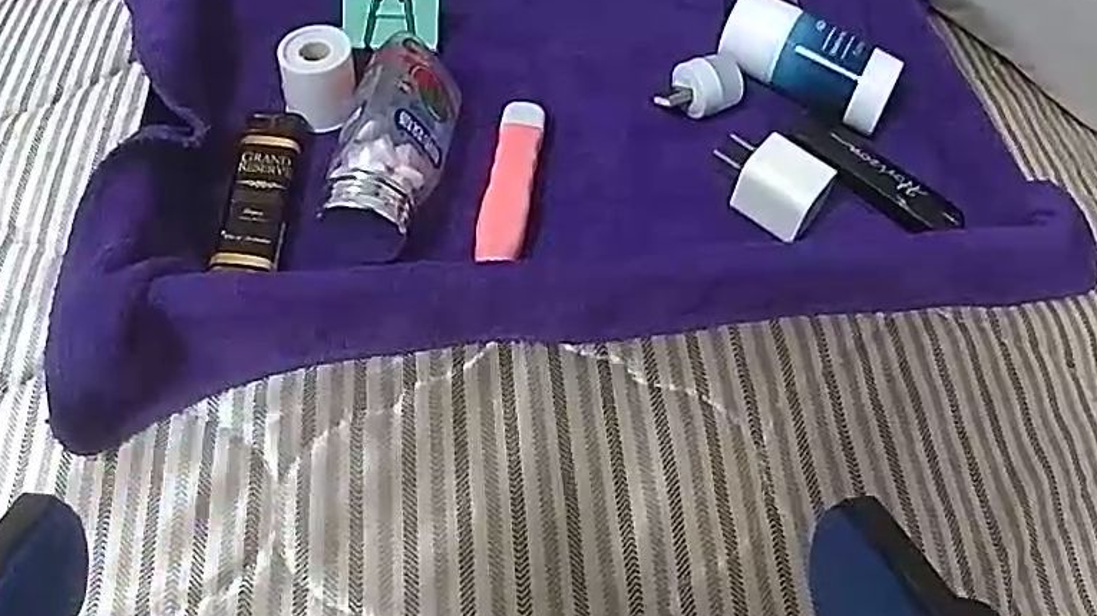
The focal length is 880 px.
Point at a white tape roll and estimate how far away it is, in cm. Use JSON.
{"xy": [314, 76], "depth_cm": 32.0}
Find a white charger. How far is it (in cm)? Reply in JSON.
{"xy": [777, 186], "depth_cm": 29.4}
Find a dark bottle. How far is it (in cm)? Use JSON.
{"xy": [258, 194], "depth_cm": 30.6}
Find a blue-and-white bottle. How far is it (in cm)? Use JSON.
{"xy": [812, 58], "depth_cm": 32.8}
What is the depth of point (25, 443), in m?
0.26
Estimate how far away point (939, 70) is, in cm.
33.2
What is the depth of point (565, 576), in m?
0.24
